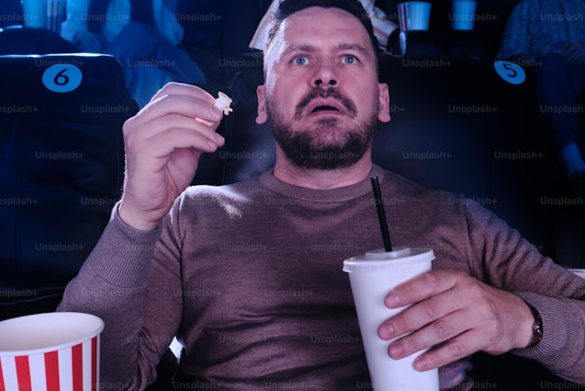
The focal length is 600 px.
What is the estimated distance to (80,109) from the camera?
1.34 metres

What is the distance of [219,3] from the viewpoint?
3850 mm

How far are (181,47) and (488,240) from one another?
282 centimetres

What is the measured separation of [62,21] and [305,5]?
7.21 feet

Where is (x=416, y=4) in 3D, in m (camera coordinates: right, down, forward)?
(0.55, -0.85, 2.66)

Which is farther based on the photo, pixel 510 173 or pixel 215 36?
pixel 215 36

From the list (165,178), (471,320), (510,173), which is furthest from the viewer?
(510,173)

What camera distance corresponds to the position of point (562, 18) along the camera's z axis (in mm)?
3234

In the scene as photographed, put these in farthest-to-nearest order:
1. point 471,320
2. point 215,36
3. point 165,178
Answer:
point 215,36 > point 165,178 > point 471,320

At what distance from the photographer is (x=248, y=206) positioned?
1.20 metres

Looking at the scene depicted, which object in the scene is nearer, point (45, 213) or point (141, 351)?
point (141, 351)

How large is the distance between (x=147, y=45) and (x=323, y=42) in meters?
1.73

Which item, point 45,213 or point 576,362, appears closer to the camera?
point 576,362

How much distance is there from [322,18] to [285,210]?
42 centimetres

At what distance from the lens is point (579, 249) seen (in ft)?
6.35

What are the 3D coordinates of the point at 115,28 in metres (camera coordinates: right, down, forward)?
(-0.87, -0.82, 3.04)

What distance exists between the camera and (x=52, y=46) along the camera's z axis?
280 cm

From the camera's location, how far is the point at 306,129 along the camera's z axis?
3.93 feet

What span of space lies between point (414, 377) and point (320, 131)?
0.58 meters

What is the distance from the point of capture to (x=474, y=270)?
1.14 metres

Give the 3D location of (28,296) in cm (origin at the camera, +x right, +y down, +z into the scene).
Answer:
(-56, 21, 130)

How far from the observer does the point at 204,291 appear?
111 cm

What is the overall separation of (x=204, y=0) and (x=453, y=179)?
2.90 metres
